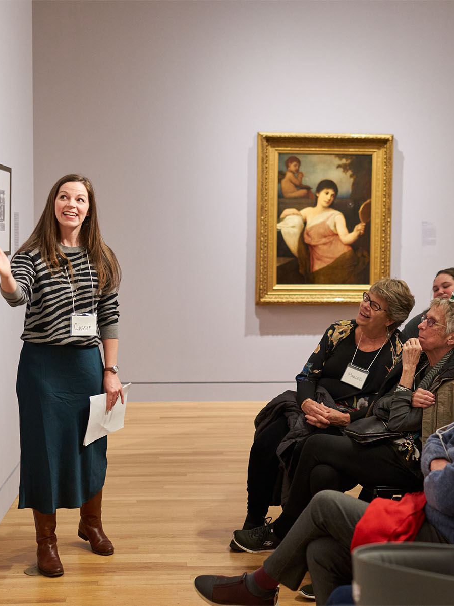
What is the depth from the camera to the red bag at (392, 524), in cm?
270.5
